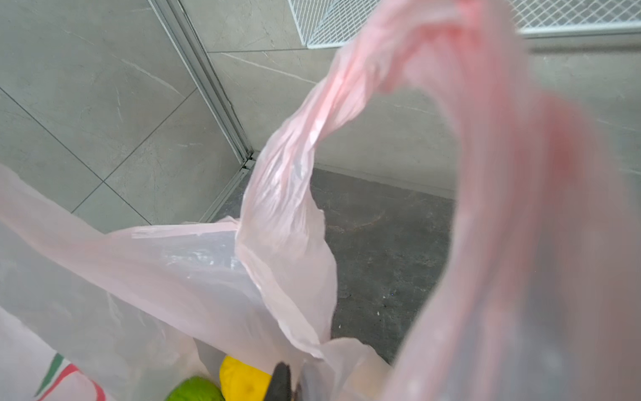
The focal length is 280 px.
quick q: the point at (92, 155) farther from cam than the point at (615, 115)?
yes
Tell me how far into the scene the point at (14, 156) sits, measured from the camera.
Looks like 37.4 centimeters.
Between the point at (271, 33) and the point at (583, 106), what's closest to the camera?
The point at (583, 106) sits closer.
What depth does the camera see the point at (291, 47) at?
I'd say 46.0 centimeters.
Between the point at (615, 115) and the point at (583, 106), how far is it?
The distance is about 3.0 centimeters.
